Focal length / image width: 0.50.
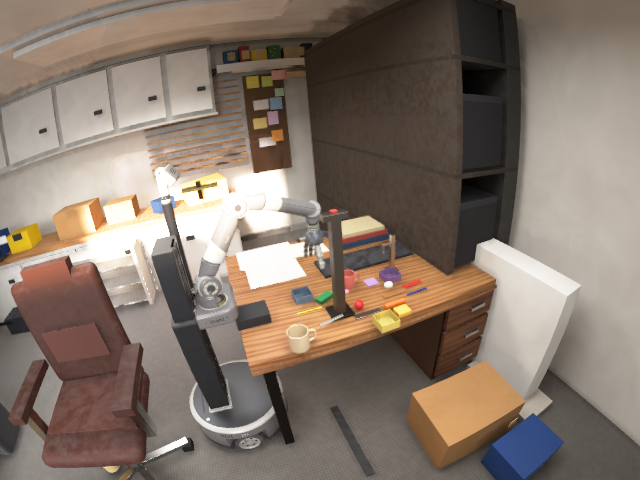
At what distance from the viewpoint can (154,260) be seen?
1.201 metres

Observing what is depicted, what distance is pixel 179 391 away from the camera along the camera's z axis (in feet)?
6.618

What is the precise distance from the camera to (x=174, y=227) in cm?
140.5

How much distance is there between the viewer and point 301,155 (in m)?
4.376

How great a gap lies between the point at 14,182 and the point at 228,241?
14.025 feet

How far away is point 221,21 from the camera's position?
2.212m

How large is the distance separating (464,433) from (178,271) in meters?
1.575

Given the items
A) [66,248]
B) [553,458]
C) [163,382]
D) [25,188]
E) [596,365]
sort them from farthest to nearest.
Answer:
[25,188] > [66,248] > [163,382] > [596,365] > [553,458]

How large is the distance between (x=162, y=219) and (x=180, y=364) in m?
1.509

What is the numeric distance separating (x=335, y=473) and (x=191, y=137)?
12.870 ft

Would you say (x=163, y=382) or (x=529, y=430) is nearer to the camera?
(x=529, y=430)

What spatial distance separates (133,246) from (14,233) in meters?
1.784

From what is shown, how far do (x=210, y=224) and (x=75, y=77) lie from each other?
8.345ft

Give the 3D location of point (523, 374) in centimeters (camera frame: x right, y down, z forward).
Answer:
(127.2, 84.1, 157.3)

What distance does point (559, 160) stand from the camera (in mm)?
1524

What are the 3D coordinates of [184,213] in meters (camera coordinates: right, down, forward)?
(-1.403, -0.274, 3.071)

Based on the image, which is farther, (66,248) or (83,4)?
(66,248)

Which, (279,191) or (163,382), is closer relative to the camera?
(163,382)

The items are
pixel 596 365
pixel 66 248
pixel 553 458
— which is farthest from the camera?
pixel 66 248

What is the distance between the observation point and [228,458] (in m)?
1.526

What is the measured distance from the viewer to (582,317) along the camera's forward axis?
151.9 cm

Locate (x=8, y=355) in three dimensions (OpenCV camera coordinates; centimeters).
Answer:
(-348.2, 129.1, 214.0)

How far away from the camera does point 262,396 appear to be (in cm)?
169.4
